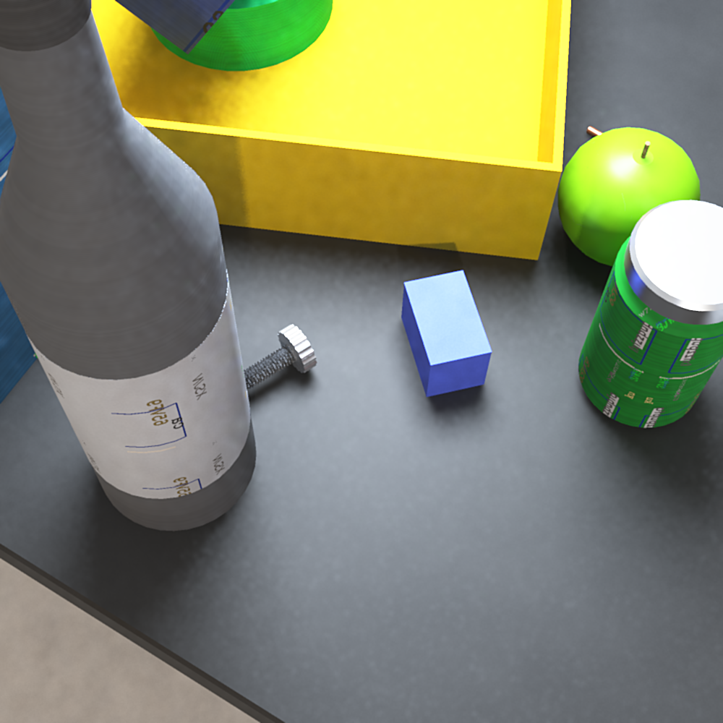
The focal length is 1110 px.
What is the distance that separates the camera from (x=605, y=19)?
0.683m

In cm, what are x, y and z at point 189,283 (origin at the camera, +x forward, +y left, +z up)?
(36.4, 5.6, 2.6)

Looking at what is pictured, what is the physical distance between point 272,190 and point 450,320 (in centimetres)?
11.7

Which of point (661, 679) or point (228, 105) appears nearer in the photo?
point (661, 679)

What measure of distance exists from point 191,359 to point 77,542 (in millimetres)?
162

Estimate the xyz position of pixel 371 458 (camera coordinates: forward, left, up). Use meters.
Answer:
(0.539, -0.005, -0.047)

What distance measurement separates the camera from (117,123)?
0.322 meters

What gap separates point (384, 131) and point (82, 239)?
0.327 meters

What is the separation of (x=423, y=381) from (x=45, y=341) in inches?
8.86

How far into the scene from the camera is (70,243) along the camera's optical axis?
338 mm

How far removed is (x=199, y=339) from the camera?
1.287ft

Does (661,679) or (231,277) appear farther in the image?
(231,277)

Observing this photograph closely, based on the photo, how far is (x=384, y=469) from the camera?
1.758 feet

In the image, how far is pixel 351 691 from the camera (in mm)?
485

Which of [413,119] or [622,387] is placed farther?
[413,119]

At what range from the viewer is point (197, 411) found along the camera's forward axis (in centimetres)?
42.9

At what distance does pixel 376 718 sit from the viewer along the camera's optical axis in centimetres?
48.0
